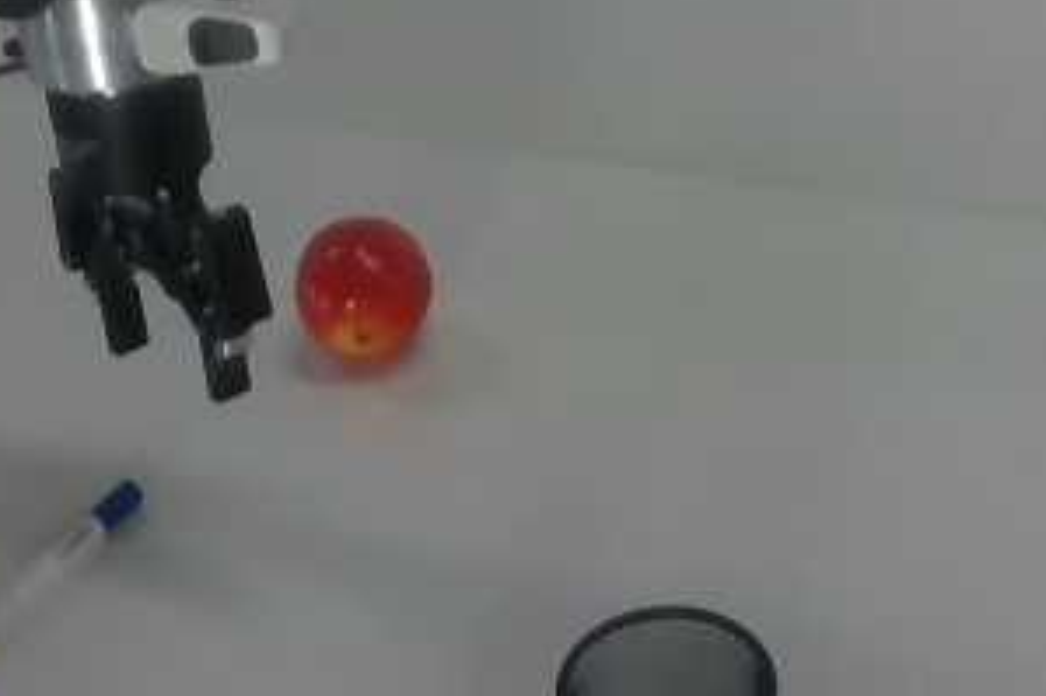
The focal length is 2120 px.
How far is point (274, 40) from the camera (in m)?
0.99
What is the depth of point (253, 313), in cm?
102.2
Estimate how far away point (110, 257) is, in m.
1.09
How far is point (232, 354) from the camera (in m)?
1.04
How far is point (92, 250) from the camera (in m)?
1.08
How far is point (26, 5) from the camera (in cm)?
91.1
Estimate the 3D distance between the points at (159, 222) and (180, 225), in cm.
1.3
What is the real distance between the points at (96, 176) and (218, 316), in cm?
8.9
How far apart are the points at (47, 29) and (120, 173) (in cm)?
7.7
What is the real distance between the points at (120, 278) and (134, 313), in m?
0.02
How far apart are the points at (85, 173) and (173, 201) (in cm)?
4.3
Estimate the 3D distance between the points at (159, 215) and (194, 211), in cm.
1.8
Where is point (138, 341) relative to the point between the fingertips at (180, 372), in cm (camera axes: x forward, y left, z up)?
3.2, 2.6, 1.5
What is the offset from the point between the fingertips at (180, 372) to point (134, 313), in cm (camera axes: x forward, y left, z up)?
2.7, 2.7, 3.0
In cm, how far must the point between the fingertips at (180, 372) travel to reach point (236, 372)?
5.8
